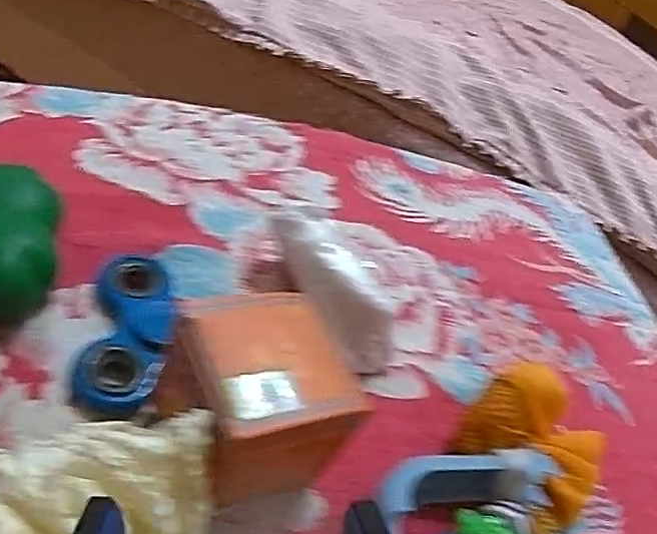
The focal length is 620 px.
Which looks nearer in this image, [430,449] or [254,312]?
[254,312]

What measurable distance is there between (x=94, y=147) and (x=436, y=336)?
190mm

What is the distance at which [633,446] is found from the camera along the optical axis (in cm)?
27.2

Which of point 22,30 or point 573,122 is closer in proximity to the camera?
point 573,122

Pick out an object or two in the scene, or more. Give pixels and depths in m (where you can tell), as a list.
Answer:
- white tissue packet (335, 286): 0.233 m
- blue spinner (129, 336): 0.204 m
- crumpled cream wrapper (69, 511)
- orange carton (274, 396): 0.152 m
- blue clip (460, 481): 0.197 m

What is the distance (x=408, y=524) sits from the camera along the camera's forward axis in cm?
19.4

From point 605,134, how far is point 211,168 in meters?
0.624

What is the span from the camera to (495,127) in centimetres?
73.1

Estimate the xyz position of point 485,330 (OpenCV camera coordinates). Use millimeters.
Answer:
(76, 29, 292)

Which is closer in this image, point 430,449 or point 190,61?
point 430,449

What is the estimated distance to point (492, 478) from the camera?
20.0 cm

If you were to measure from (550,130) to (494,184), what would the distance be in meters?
0.376

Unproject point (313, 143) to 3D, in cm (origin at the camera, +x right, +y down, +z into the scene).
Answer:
(-0.8, -7.4, 36.6)

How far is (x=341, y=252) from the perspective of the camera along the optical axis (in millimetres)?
242

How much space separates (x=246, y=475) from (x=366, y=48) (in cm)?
71.6

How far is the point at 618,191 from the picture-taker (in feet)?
2.277

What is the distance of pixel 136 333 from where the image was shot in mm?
204

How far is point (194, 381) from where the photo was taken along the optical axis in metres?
0.155
